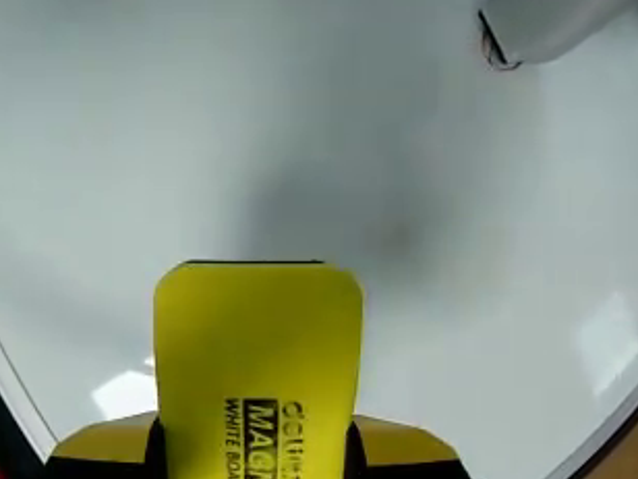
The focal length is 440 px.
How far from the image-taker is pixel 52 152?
0.193m

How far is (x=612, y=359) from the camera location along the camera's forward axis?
0.242 meters

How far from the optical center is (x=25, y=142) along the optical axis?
19.0cm

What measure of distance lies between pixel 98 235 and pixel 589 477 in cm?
37.3

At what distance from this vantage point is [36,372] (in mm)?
186

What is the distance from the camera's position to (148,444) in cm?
8.4

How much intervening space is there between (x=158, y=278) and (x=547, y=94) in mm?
253

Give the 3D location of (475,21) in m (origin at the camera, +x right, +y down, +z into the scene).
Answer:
(0.101, -0.132, 0.234)

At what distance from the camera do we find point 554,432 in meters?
0.233

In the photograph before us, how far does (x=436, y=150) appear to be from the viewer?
8.84 inches

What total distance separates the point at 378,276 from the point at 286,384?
0.125 meters

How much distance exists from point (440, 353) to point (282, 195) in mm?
116

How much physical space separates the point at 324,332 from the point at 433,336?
0.136 m

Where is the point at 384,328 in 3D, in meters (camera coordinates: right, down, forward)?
(0.034, 0.045, 0.216)

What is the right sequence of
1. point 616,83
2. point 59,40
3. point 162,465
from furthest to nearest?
point 616,83 > point 59,40 > point 162,465

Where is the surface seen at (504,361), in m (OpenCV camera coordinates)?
(0.107, 0.069, 0.227)

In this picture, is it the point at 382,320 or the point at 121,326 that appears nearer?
the point at 121,326

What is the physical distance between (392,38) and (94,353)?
0.759 ft

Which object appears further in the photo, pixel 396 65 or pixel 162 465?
pixel 396 65

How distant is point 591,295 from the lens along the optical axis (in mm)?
239

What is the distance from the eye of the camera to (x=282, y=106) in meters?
0.213

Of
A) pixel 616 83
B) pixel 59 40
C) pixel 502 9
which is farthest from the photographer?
pixel 616 83

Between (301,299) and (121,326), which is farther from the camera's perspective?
(121,326)
